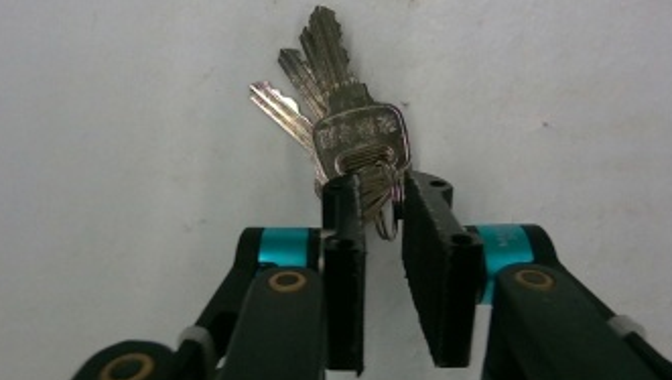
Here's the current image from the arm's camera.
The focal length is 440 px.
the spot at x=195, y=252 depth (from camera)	0.126 metres.
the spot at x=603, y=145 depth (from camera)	0.117 metres.
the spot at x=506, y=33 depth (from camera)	0.123 metres.
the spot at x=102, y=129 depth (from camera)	0.134 metres.
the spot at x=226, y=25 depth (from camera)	0.133 metres.
